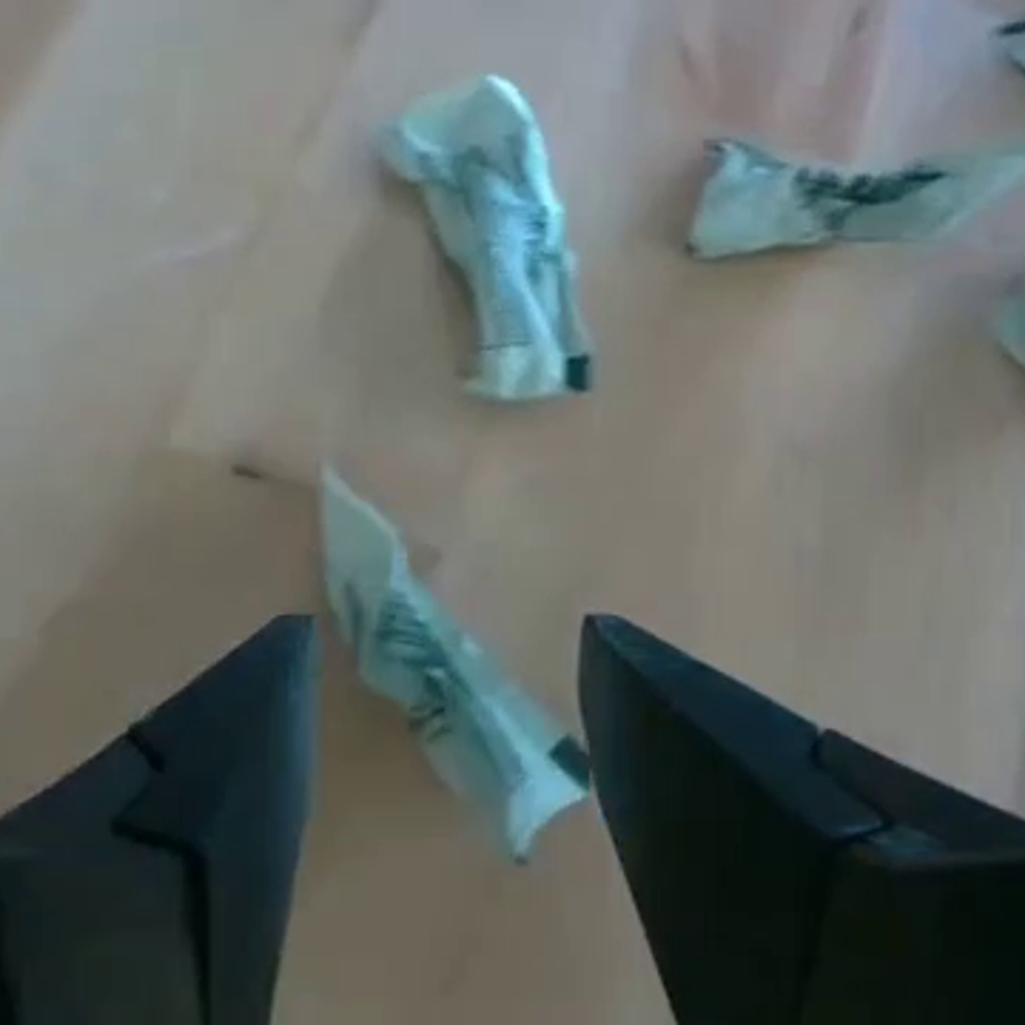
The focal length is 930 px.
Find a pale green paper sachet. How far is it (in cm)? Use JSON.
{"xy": [778, 200], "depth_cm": 14.9}
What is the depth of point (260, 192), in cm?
14.7
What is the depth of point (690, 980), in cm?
8.1
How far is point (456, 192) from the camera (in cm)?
14.3
